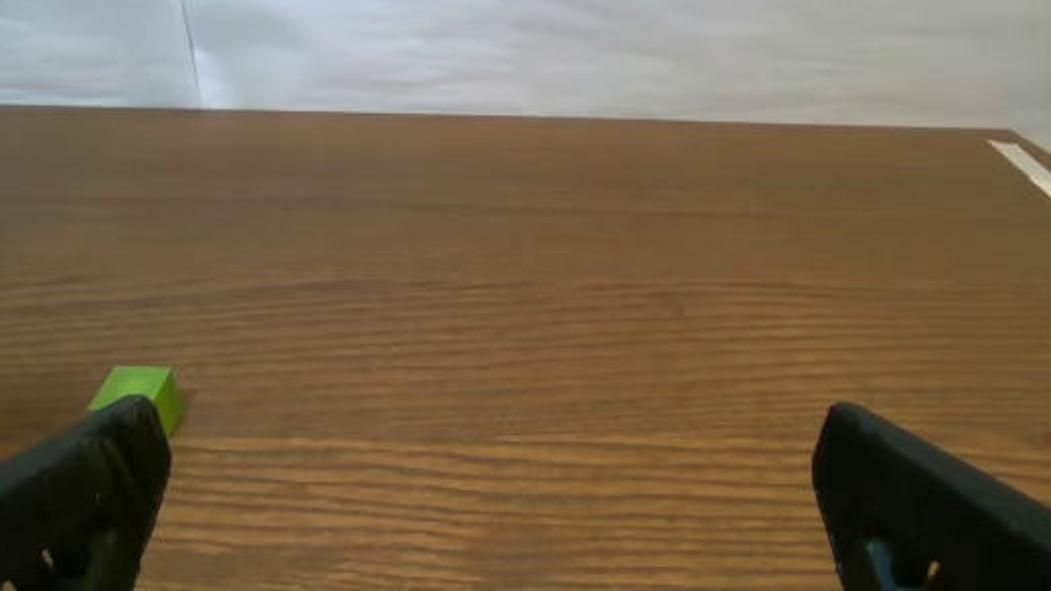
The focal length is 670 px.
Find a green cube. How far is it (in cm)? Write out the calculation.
Position in the image: (132, 379)
Endpoints: (106, 381), (183, 406)
Size in the image = √((183 - 106)² + (406 - 381)²) = 81 px
Real size ≈ 3.5 cm
Depth = focal length × real size / size in the image = 670 × 3.5 / 81 = 29.0 cm
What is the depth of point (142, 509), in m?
0.092
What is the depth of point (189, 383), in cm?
33.6
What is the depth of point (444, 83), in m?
0.629
